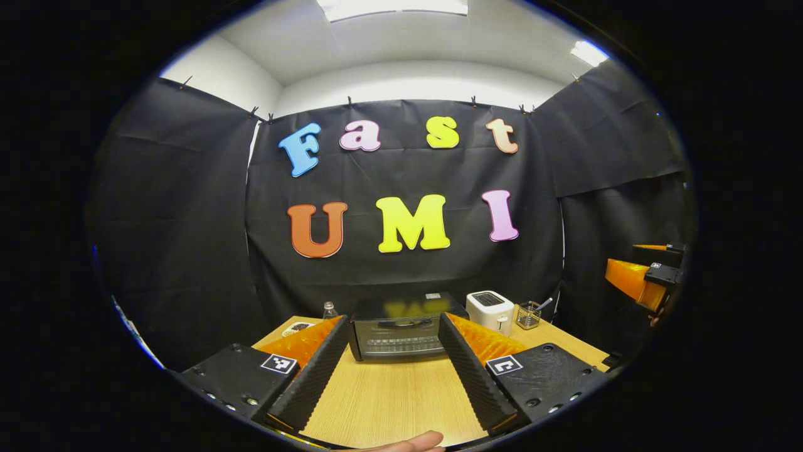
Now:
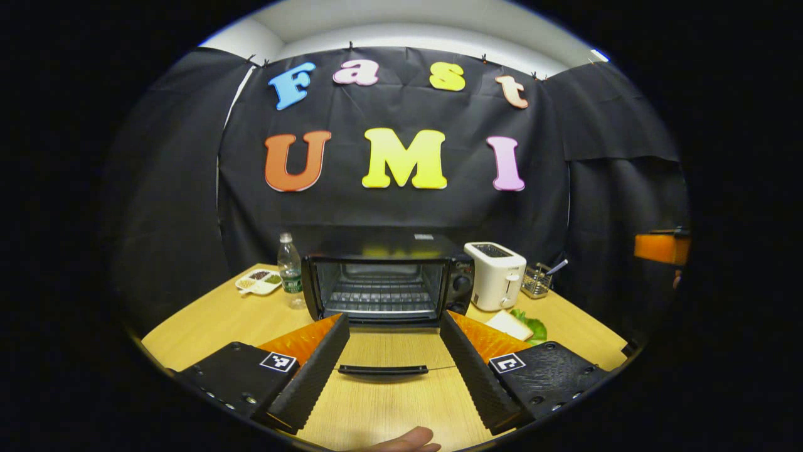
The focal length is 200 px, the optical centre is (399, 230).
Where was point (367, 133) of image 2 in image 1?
[378, 202]
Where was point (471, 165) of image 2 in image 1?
[470, 222]
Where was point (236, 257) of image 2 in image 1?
[272, 310]
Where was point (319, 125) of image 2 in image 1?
[335, 196]
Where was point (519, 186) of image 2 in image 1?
[513, 234]
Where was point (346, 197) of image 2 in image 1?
[366, 261]
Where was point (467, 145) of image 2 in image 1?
[465, 204]
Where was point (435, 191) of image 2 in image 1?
[440, 250]
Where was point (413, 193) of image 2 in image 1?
[421, 253]
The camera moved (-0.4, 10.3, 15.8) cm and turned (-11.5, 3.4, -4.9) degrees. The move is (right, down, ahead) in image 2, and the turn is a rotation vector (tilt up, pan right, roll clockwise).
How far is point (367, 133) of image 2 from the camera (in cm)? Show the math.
Match in image 1: (378, 202)
Lens distortion: too large to triangulate
Estimated depth ≈ 71.2 cm
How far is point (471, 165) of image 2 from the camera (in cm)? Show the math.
Match in image 1: (470, 222)
Lens distortion: too large to triangulate
Estimated depth ≈ 74.6 cm
